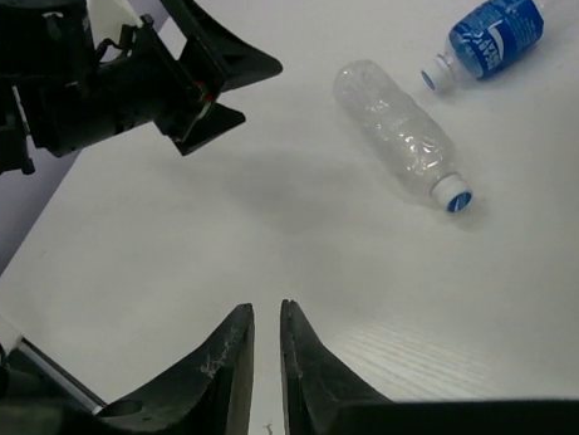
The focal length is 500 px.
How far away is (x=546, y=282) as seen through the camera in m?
0.406

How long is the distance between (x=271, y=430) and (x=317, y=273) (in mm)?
159

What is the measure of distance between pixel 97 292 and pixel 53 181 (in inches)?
12.23

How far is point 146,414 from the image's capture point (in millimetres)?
67

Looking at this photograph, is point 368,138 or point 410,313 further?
point 368,138

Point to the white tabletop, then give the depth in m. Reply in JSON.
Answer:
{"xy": [259, 218], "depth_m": 0.584}

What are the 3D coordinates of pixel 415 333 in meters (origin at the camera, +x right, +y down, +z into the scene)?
(0.111, 0.103, 0.435)

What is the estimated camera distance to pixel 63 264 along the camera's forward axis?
71.6 centimetres

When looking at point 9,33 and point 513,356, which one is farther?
point 513,356

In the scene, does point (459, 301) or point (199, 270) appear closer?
point (459, 301)

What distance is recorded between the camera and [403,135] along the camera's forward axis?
477 mm

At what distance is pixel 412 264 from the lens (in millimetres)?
467

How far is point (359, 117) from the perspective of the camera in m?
0.538

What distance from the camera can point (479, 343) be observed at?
1.333 feet

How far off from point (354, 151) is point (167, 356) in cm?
31.2

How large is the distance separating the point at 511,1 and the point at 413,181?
0.636 ft

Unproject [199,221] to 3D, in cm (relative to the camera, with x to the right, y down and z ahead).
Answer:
(-11.4, 0.6, 62.7)

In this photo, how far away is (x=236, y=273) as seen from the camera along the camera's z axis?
55.9 centimetres
